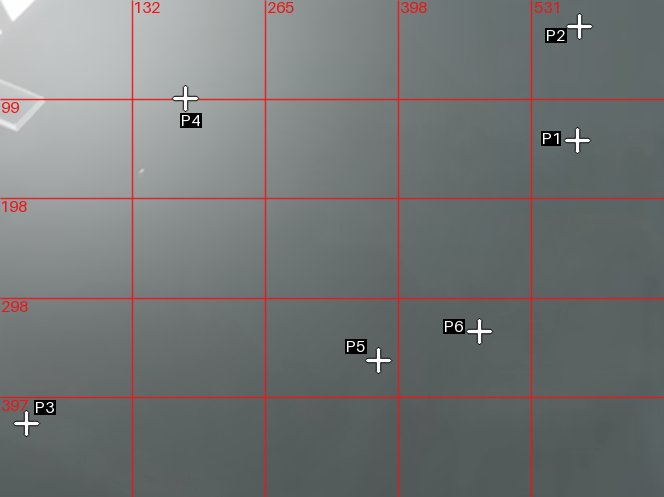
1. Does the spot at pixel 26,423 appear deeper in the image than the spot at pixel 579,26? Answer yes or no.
no
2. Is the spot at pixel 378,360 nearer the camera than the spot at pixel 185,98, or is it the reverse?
the spot at pixel 378,360
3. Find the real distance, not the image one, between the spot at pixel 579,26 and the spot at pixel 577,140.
6.0 cm
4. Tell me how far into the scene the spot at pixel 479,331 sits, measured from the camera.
36.3 cm
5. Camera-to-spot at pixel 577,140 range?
40.3 cm
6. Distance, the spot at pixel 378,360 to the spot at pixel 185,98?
14.2 cm
